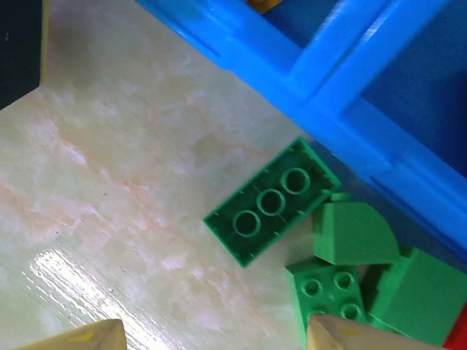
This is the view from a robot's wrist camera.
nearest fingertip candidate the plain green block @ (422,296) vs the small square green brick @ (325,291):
The small square green brick
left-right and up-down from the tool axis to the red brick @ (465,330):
11.7 cm to the right, 4.5 cm down
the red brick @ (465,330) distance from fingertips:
13.2 cm
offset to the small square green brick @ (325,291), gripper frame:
5.6 cm to the right, 3.6 cm down, 6.1 cm forward
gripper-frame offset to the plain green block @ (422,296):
9.7 cm to the right, 3.0 cm down, 5.0 cm forward
